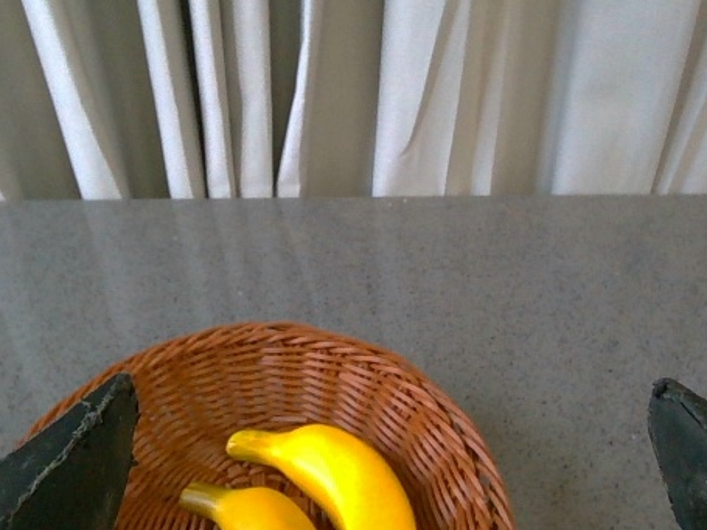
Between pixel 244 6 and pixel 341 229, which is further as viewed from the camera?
pixel 341 229

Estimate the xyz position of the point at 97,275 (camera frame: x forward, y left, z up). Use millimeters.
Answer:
(538, 225, -10)

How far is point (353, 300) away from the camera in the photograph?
1.666 ft

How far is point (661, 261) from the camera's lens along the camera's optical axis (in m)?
0.548

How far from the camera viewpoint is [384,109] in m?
0.585

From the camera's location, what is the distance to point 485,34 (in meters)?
0.548

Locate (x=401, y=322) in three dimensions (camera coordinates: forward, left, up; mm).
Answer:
(485, -37, -45)

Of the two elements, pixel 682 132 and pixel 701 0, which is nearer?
pixel 701 0

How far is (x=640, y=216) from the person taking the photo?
2.021 ft

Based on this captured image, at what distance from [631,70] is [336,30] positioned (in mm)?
270

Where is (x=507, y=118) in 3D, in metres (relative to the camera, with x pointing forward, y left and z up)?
(0.608, -0.151, 0.144)

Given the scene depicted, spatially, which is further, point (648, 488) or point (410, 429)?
point (648, 488)

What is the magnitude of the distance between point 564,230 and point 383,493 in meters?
0.386

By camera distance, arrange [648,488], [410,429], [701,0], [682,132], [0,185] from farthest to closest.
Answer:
[0,185]
[682,132]
[701,0]
[648,488]
[410,429]

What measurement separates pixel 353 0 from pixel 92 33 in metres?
0.249

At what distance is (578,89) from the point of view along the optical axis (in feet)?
1.914

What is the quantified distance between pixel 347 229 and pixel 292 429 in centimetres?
26.4

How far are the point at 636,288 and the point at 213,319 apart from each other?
1.139ft

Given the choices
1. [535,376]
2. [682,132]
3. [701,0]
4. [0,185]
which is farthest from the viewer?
[0,185]

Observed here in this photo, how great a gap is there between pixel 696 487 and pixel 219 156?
0.585m

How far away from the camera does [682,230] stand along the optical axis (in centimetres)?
59.3

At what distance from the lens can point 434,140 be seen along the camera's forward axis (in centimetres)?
60.2

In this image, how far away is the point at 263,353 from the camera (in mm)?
367
